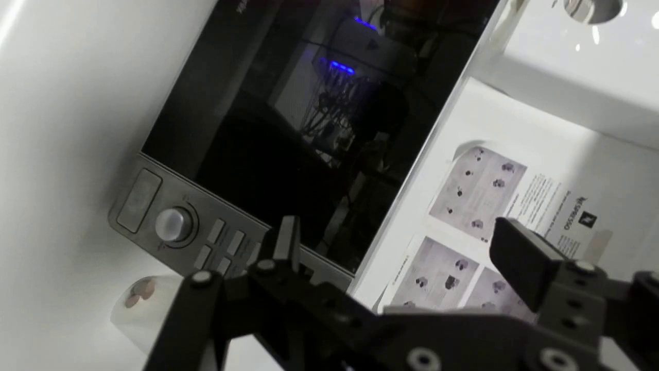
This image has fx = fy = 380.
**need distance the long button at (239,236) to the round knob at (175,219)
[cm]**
5.7 cm.

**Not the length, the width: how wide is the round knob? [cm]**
3.1 cm.

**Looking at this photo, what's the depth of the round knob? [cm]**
31.9 cm.

